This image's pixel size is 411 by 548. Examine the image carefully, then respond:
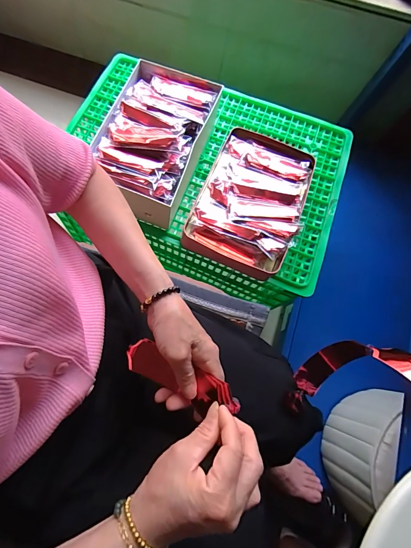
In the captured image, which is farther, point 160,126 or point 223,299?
point 160,126

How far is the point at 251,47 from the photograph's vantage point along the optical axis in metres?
1.039

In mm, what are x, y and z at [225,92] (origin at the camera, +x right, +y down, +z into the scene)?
(48, -467, 758)

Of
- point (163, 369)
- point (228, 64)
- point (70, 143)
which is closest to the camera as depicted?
point (70, 143)

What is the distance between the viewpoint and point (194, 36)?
1049 mm

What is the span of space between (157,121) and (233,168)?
7.39 inches

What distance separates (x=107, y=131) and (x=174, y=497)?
1.984 ft

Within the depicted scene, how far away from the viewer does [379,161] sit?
3.618 ft

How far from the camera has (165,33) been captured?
1066 mm

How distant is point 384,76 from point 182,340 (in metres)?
1.028

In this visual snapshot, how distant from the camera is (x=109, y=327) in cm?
37.4

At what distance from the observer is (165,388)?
360 millimetres

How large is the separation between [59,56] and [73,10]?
252 millimetres

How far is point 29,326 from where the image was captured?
0.231 m

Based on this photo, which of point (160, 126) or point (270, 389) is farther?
point (160, 126)

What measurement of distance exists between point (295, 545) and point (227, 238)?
2.315 feet

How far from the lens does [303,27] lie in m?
0.911

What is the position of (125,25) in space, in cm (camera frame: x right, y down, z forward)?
(-30.9, -96.0, 106.9)

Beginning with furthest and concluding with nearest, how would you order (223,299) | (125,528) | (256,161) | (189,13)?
(189,13) → (256,161) → (223,299) → (125,528)

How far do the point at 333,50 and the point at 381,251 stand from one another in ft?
2.202

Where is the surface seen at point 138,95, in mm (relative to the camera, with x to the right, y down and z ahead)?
(-145, -383, 610)

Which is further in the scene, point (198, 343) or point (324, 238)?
point (324, 238)

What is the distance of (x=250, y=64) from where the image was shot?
3.703 feet
